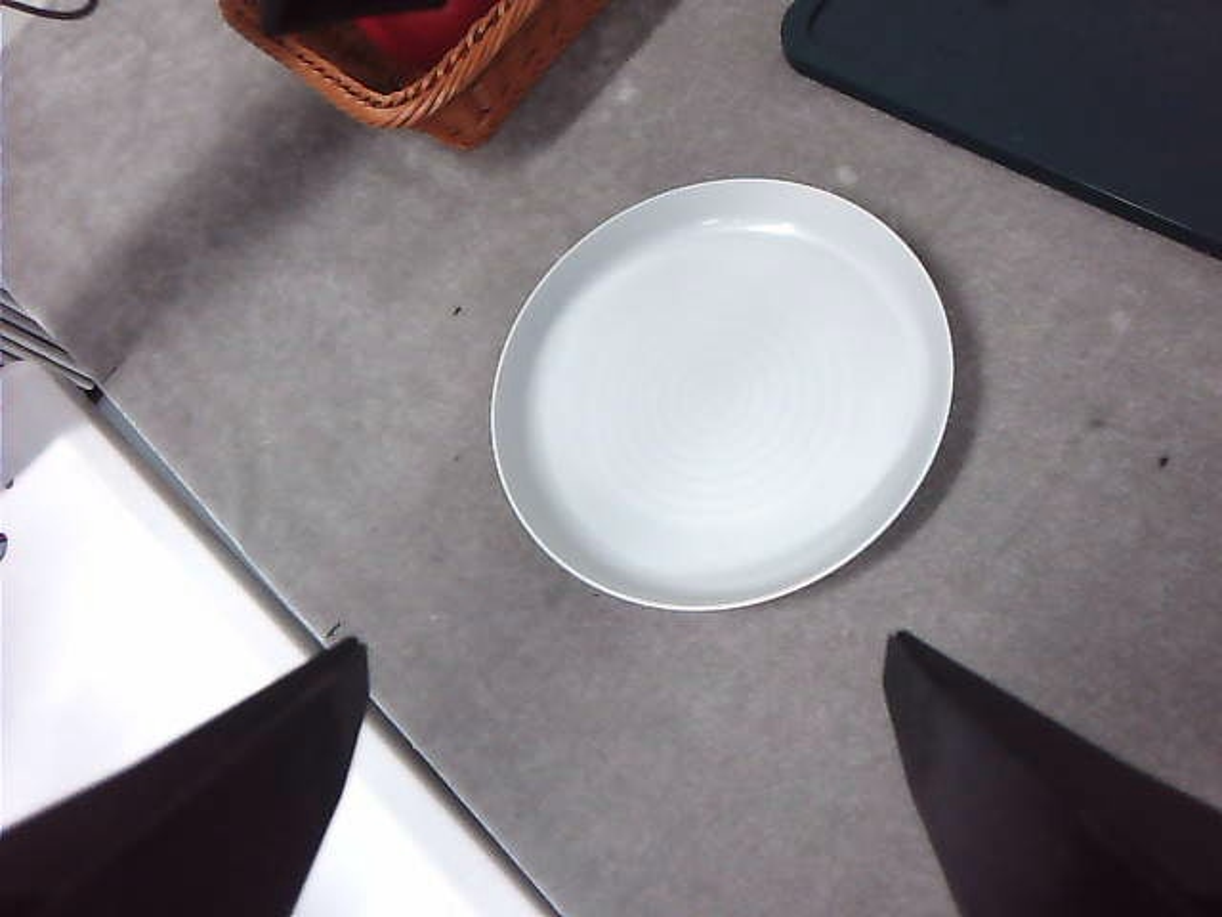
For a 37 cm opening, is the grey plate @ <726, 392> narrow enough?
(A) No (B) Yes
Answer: B
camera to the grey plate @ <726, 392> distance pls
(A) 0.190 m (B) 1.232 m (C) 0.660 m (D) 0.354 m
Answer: D
